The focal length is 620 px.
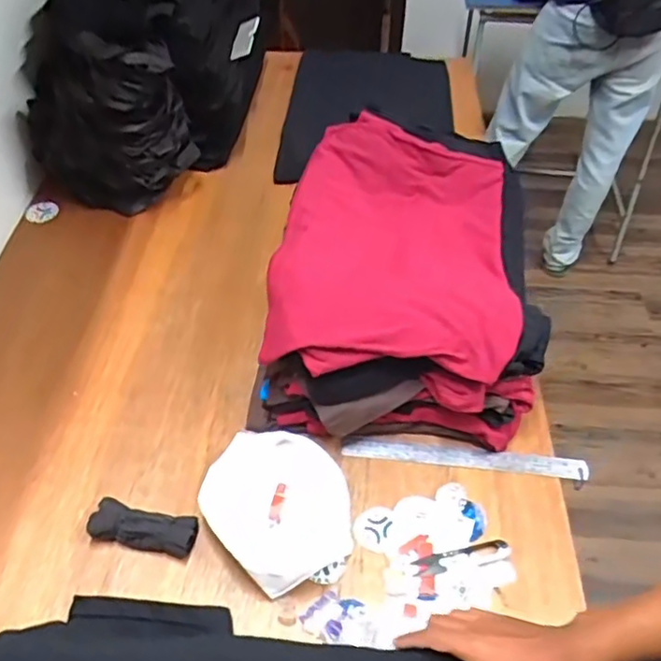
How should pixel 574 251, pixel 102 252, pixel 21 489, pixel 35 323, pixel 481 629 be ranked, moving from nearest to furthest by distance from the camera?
1. pixel 481 629
2. pixel 21 489
3. pixel 35 323
4. pixel 102 252
5. pixel 574 251

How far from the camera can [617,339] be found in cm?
204.3

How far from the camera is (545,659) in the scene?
0.523 meters

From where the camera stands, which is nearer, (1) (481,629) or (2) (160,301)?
(1) (481,629)

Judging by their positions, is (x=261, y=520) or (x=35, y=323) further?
(x=35, y=323)

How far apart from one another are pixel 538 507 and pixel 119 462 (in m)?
0.551

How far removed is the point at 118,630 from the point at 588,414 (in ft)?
4.981

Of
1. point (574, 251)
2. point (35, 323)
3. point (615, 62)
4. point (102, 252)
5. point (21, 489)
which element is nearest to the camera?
point (21, 489)

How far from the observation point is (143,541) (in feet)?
2.390

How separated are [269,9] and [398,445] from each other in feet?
5.418

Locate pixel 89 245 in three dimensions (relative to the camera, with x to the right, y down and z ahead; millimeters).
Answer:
(-414, -145, 1058)

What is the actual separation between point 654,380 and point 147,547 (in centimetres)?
172.4

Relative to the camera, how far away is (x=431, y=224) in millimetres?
979

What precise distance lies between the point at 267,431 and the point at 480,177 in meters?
0.555

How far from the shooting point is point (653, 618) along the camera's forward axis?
48.3 centimetres

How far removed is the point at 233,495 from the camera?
29.50 inches

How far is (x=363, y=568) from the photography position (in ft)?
2.393

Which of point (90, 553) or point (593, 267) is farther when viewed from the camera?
point (593, 267)

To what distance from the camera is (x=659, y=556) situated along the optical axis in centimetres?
154.8

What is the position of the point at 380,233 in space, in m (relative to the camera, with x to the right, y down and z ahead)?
(0.075, -0.144, 0.919)

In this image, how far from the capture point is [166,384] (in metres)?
0.895

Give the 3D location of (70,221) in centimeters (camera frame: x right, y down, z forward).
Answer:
(-46.8, -19.6, 111.2)

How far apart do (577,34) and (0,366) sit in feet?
5.275
